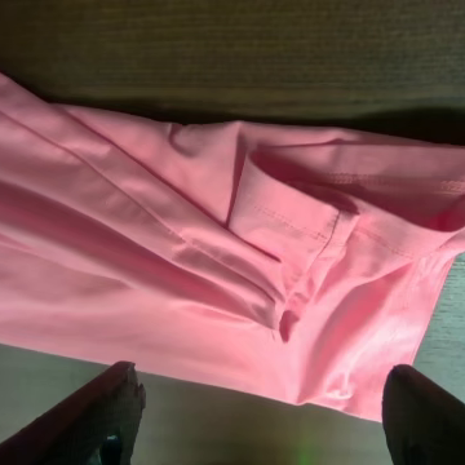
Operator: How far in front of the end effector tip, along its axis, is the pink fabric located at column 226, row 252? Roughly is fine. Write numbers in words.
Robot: Five inches
